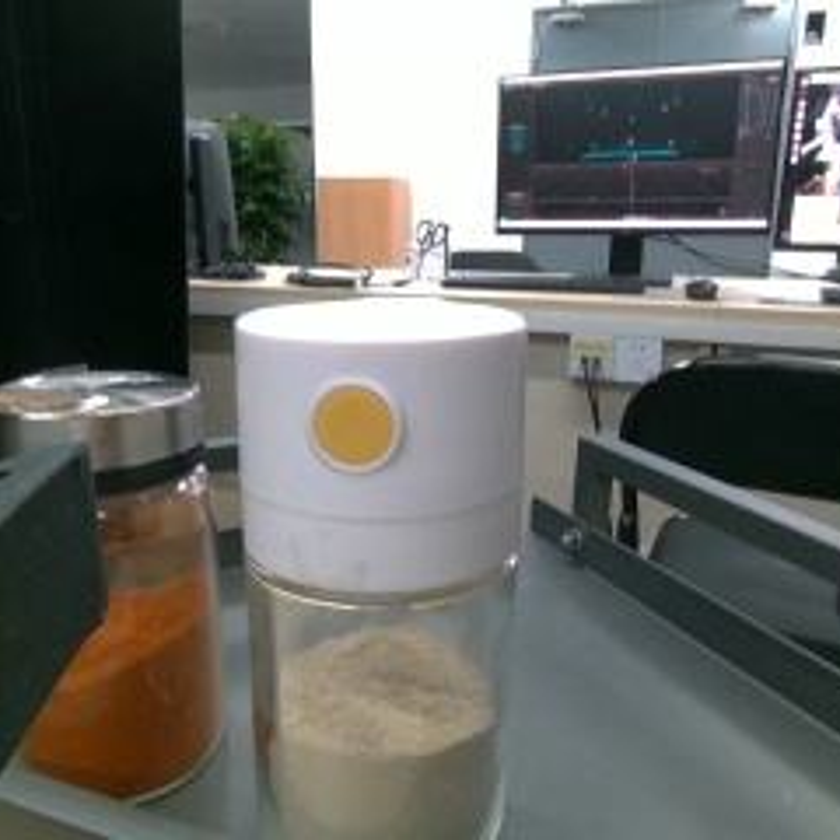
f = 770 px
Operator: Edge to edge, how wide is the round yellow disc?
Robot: Width-wise, the round yellow disc comes in at 1.6 cm.
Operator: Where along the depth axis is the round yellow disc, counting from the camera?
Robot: The round yellow disc lies at roughly 14.6 cm from the camera.
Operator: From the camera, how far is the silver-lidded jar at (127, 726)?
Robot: The silver-lidded jar at (127, 726) lies at roughly 20.4 cm from the camera.
